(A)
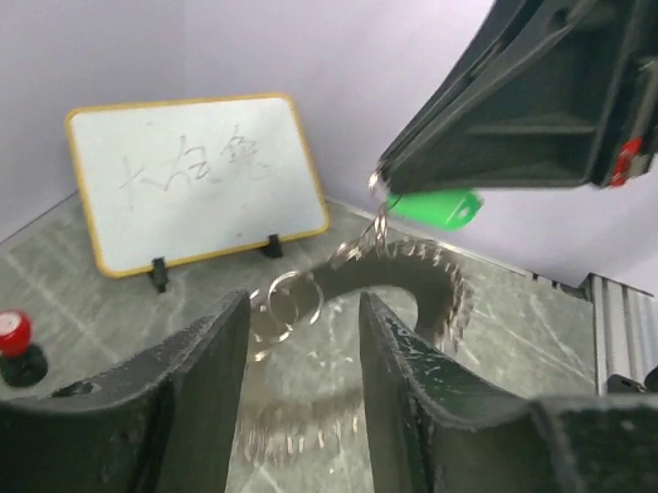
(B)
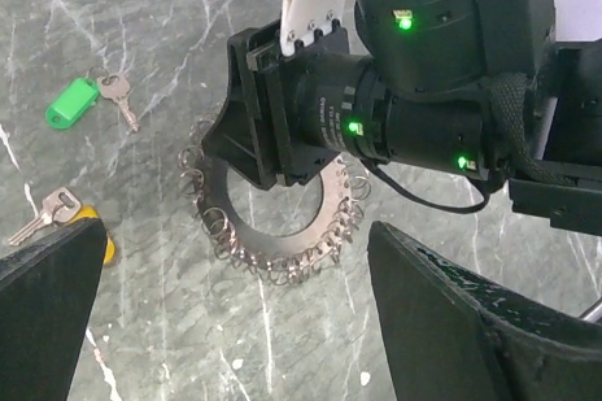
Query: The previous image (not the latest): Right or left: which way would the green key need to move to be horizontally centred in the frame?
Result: left
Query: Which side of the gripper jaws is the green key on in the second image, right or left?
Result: left
